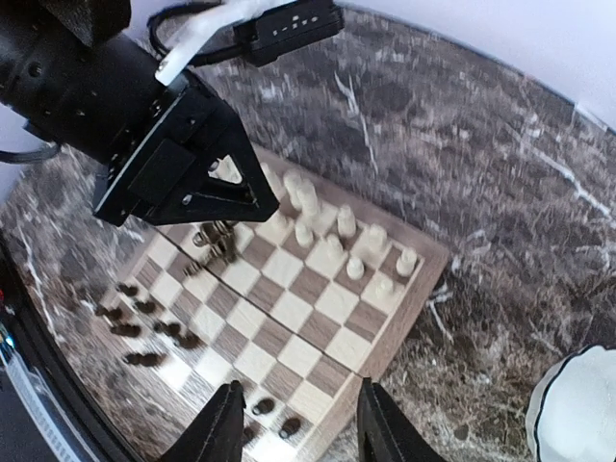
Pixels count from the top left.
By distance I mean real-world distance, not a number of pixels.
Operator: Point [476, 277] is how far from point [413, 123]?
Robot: 19.8 centimetres
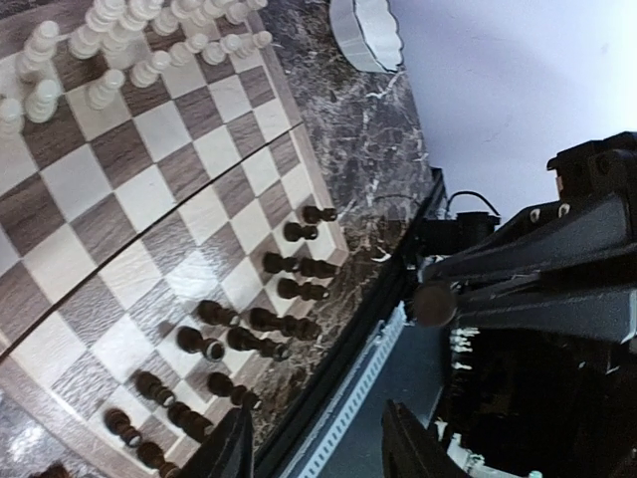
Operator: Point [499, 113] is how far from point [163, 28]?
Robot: 63.8 centimetres
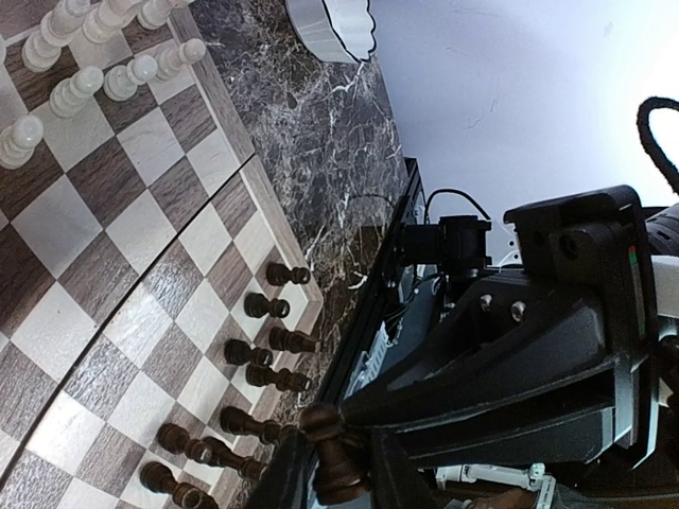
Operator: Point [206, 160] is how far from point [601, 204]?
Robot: 18.2 centimetres
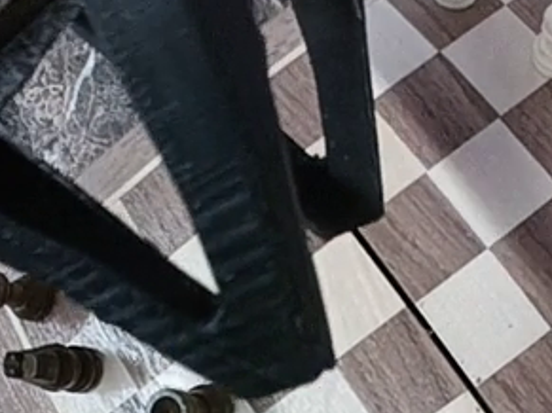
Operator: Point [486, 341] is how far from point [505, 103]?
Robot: 7.6 centimetres
